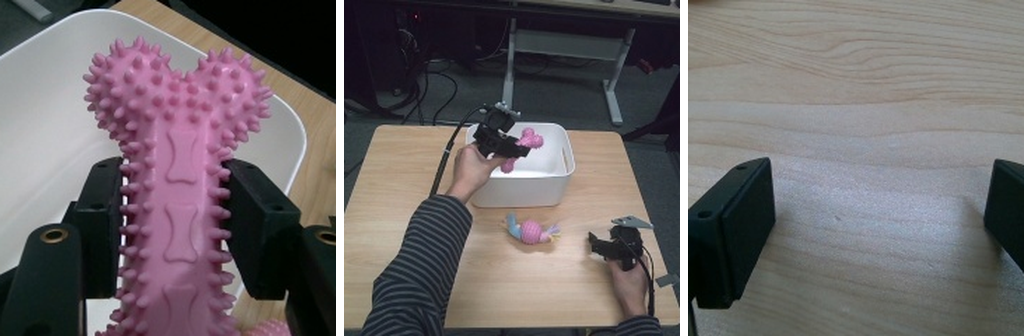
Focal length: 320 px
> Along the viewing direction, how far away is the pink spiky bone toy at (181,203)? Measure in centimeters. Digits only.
8.5
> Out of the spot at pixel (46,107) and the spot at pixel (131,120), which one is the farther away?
spot at pixel (46,107)
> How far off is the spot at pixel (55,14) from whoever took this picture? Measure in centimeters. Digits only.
147.6
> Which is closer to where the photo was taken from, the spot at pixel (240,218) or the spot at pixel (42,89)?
spot at pixel (240,218)
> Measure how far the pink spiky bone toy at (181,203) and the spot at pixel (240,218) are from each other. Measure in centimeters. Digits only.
1.6
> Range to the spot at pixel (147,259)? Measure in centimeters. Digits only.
8.0
